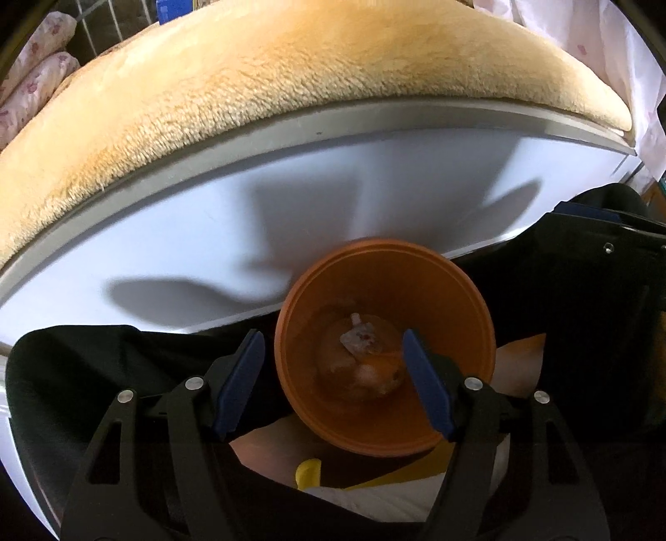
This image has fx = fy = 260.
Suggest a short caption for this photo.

Gripper above an orange container

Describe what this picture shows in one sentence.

Black and blue gripper jaws reach toward an orange round container with some crumpled, pale material inside, in front of a white panel topped by a fuzzy yellow-tan cover, with dark fabric on either side.

What's the distance between point [355, 214] and the orange bin seen at [387, 266]? Use a full sentence.

From point [355, 214] to the orange bin seen at [387, 266] it is 3.9 inches.

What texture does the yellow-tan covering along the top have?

It looks soft and fuzzy, like plush fleece.

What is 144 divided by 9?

144 divided by 9 is 16.

